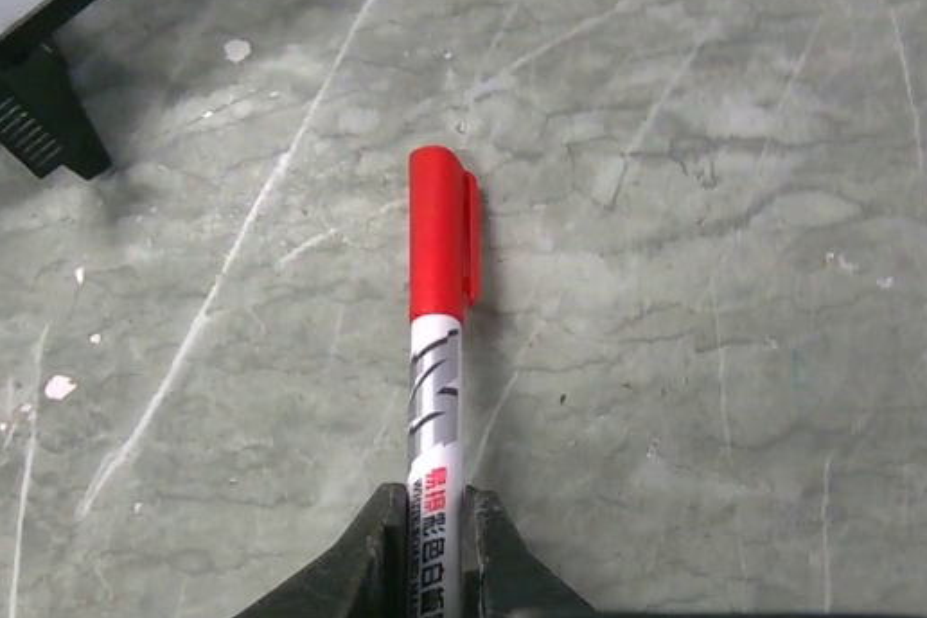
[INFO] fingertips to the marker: 67 mm
